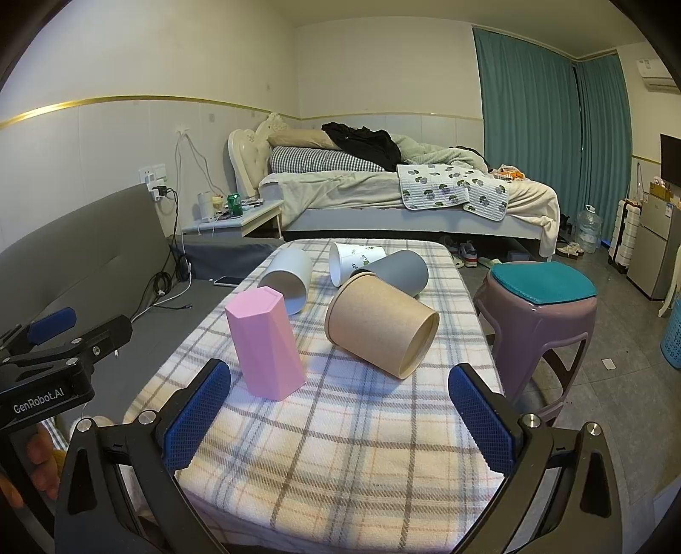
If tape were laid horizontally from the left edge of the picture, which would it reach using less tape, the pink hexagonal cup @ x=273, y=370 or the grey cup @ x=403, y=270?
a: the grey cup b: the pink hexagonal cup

b

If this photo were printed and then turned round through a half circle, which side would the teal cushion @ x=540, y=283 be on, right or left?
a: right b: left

b

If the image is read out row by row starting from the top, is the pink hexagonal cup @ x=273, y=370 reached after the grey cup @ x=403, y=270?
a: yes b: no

a

